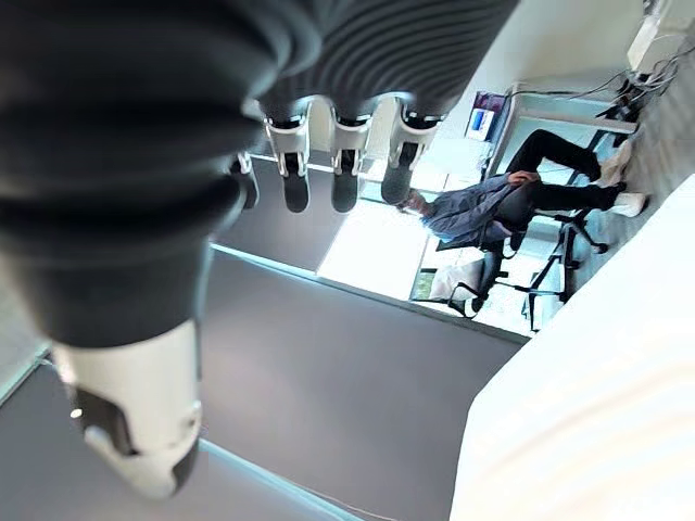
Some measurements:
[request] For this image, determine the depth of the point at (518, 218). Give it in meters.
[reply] Its depth is about 1.406 m.
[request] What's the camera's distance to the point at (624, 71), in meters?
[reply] Looks like 1.600 m.
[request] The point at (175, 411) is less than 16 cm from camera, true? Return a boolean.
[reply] true
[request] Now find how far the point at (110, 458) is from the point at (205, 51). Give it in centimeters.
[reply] I'd say 8.4 cm.
